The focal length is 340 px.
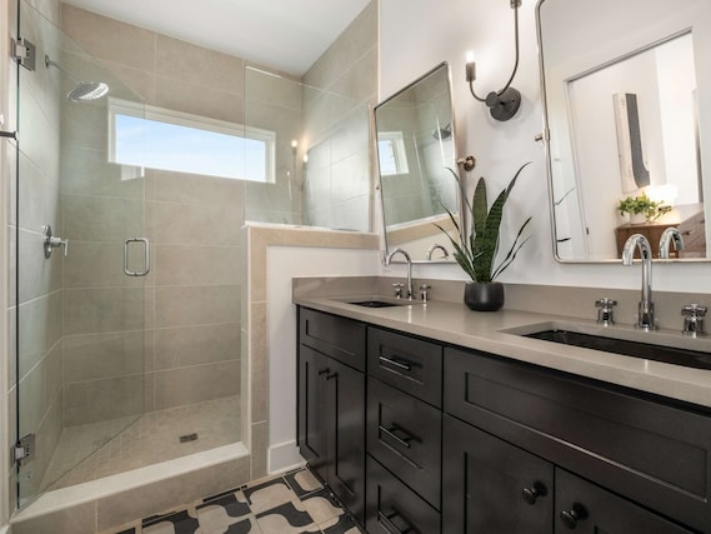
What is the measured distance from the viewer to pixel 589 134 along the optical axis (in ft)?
3.72

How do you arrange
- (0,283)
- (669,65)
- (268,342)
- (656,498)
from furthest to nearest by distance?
1. (268,342)
2. (0,283)
3. (669,65)
4. (656,498)

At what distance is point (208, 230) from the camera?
9.14 feet

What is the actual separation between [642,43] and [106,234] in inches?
107

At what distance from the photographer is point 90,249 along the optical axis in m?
2.14

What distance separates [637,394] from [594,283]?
2.15 feet

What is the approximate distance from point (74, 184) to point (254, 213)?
1067mm

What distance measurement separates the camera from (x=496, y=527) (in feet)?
2.59

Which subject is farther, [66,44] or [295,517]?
[66,44]

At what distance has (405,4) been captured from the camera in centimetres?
198

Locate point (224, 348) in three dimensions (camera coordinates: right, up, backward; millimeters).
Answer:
(-1052, -654, -2829)

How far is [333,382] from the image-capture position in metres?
1.50

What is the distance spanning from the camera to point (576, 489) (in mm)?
636

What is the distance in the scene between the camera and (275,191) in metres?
2.11

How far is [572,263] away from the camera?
3.83 feet

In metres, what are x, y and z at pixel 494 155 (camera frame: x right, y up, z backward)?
(0.60, 0.48, -1.46)

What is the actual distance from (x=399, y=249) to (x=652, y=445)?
139 cm

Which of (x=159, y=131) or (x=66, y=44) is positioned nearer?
(x=66, y=44)

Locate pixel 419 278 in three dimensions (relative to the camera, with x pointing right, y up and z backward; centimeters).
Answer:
(35, -6, -187)

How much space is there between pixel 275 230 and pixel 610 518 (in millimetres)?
1641

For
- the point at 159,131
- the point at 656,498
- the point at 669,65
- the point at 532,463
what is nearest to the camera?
the point at 656,498

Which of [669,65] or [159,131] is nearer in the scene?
[669,65]

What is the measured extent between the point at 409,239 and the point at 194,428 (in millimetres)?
1839
